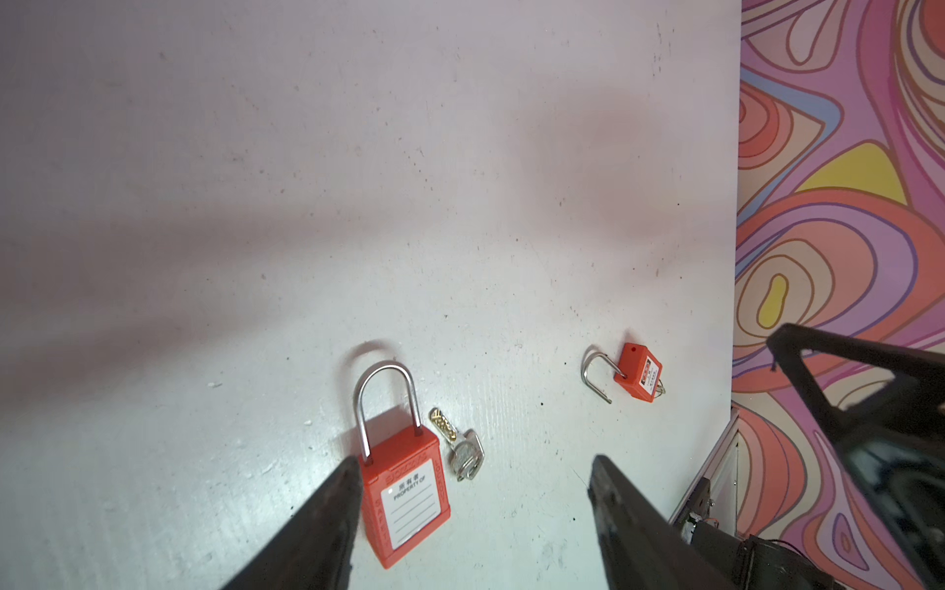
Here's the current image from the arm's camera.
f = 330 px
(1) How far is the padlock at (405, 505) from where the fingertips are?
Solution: 80 millimetres
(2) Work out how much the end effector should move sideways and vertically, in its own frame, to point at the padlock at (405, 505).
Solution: left 32 millimetres, down 65 millimetres
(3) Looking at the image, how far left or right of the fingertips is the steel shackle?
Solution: left 41 millimetres
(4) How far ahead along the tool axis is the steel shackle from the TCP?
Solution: 60 millimetres
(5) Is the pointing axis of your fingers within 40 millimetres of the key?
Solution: no
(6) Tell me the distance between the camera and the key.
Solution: 200 millimetres
